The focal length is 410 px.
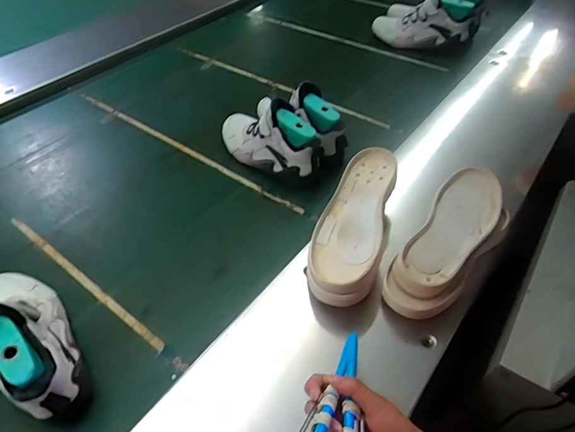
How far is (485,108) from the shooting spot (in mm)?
906

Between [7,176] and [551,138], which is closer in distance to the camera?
[7,176]

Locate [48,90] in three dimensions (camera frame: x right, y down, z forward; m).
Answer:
(-0.573, -0.300, 0.981)

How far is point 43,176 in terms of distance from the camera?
0.767 meters

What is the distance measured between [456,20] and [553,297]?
0.667 meters

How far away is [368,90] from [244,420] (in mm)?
915

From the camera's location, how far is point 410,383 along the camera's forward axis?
539 mm

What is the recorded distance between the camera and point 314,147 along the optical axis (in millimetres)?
675

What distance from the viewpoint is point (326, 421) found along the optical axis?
37.0 cm

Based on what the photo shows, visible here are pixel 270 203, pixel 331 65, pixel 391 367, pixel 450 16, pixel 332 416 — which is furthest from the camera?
pixel 331 65

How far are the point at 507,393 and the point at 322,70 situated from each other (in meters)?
0.926

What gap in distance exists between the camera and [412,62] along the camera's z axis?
99.4 cm

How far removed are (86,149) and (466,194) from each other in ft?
2.317

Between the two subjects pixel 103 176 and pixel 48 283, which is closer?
pixel 48 283

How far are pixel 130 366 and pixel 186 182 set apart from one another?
33.2 cm

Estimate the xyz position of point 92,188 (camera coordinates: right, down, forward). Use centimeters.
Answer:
(-35.5, -5.0, 74.5)

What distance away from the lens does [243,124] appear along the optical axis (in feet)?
2.591

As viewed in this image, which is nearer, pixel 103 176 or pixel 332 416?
pixel 332 416

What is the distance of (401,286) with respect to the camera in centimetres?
52.2

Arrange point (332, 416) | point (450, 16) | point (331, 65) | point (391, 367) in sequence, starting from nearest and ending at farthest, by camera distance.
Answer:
point (332, 416), point (391, 367), point (450, 16), point (331, 65)

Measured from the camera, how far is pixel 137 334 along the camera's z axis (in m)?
0.549

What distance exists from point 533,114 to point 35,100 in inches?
43.12

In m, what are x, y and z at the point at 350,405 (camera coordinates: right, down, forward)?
(0.061, 0.181, 0.393)
